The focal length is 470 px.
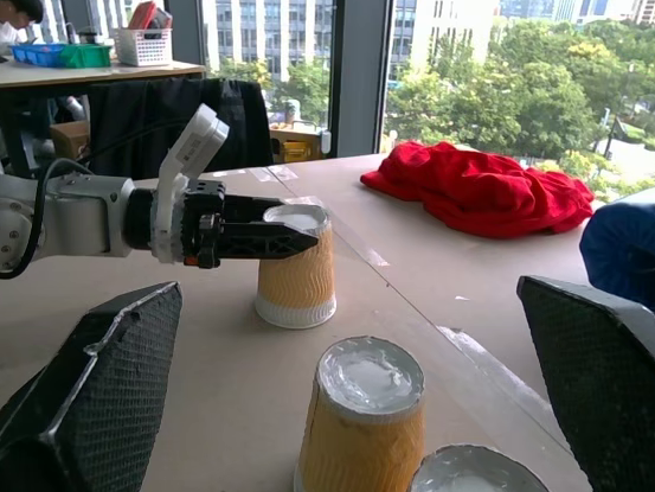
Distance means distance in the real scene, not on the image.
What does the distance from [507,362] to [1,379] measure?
0.37m

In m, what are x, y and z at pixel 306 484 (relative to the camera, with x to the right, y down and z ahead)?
(-0.011, 0.124, 0.242)

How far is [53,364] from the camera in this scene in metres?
0.07

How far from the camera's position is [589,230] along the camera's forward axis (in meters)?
0.44

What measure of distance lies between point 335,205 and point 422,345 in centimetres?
30.6

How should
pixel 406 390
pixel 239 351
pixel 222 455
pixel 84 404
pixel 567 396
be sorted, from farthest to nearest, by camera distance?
1. pixel 239 351
2. pixel 222 455
3. pixel 406 390
4. pixel 567 396
5. pixel 84 404

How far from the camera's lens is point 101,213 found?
12.75 inches

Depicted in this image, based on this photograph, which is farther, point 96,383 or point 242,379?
point 242,379

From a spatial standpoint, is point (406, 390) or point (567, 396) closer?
point (567, 396)

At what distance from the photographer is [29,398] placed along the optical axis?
59 mm

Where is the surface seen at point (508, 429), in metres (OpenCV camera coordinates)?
(0.116, 0.118, 0.304)

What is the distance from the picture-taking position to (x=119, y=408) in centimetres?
6.9

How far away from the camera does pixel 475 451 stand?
0.18 m

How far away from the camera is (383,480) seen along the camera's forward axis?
0.720 feet

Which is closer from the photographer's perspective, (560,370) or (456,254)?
(560,370)

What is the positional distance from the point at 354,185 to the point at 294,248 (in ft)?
1.26

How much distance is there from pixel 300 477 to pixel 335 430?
0.179ft

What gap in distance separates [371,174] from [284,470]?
51.7 cm

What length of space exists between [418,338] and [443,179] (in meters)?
0.29

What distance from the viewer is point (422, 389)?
8.61 inches

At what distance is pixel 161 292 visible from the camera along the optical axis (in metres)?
0.09

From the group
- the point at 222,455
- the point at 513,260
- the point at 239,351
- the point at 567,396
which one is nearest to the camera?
the point at 567,396

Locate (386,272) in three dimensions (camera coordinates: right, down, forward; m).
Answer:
(0.060, 0.027, 0.483)
